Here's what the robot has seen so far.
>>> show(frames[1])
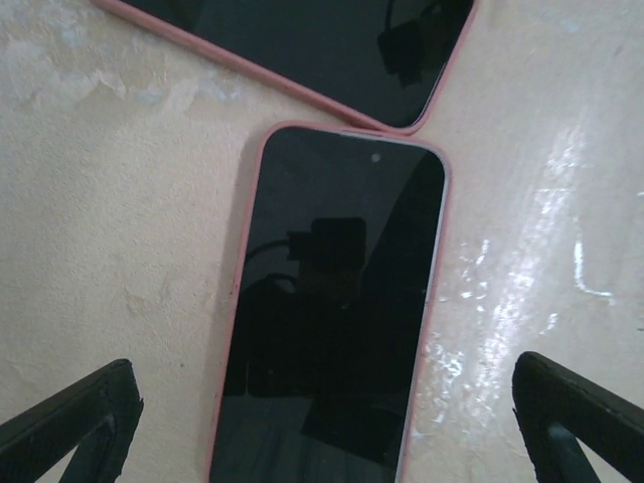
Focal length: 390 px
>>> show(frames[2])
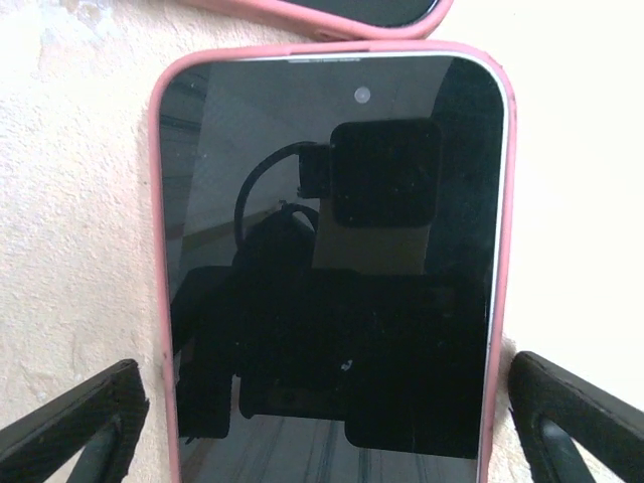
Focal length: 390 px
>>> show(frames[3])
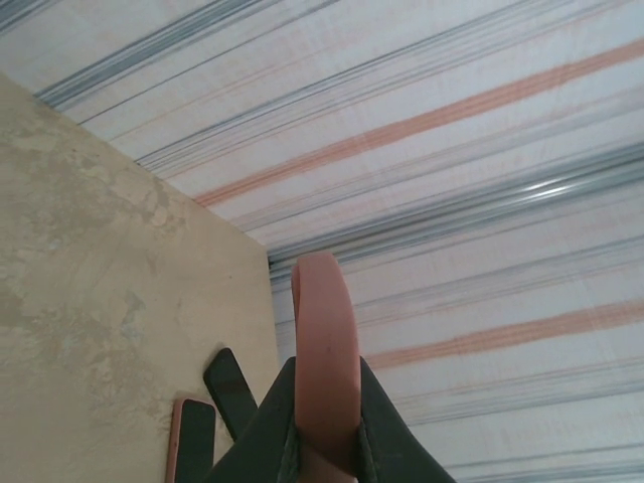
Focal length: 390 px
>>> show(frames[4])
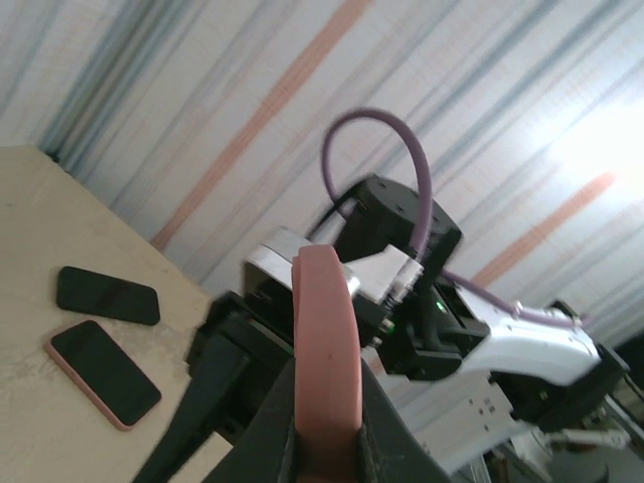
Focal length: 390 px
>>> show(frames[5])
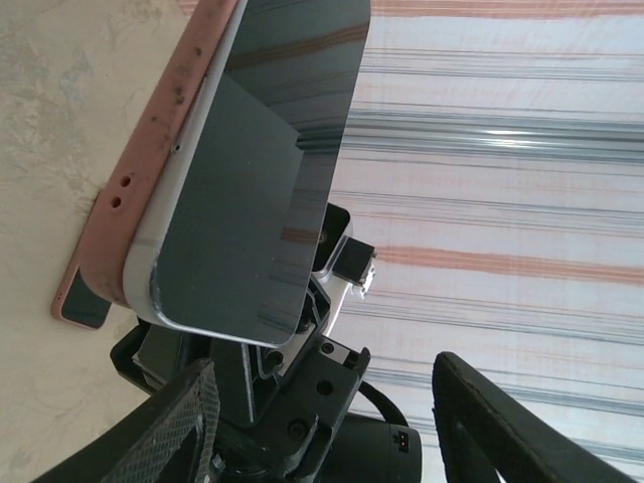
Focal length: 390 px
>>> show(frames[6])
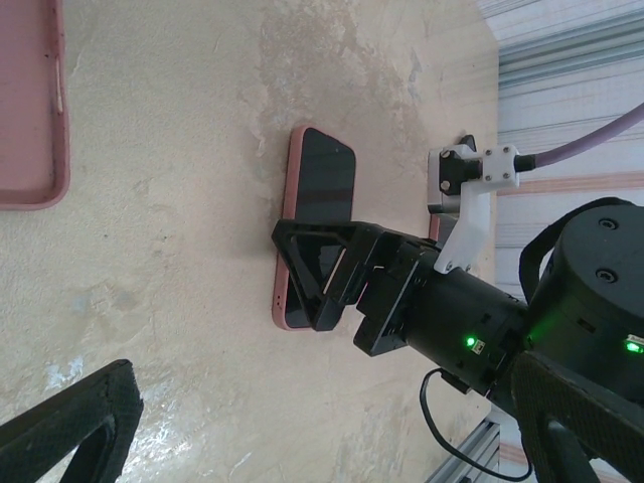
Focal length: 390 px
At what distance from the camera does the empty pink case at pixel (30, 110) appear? It's about 6.2in away.
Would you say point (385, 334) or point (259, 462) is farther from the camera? My answer is point (259, 462).
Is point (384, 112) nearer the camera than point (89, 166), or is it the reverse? Looks like point (89, 166).
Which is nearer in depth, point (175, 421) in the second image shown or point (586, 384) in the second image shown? Should be point (586, 384) in the second image shown.
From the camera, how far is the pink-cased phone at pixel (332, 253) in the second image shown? It's 3.3in away.
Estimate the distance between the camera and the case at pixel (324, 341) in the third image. That's 3.0in.
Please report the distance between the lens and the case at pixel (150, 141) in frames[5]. About 3.7in.
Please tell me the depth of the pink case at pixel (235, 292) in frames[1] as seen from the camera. Estimated at 5.8in.
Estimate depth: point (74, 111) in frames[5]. It's roughly 15.3in from the lens.
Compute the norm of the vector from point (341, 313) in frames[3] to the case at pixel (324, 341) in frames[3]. About 0.3in, straight-line.
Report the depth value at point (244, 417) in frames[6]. 9.9in from the camera.
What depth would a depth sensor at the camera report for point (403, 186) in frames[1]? Somewhere near 5.9in.
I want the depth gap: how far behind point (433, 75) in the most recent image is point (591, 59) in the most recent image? Something like 8.4in.
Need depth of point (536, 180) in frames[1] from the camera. Its depth is about 6.3in.
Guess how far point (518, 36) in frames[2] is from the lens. Depth: 3.3in.
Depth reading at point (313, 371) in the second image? Approximately 3.5in.
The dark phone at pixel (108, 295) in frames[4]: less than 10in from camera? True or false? False.
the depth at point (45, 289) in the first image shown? 6.1in.
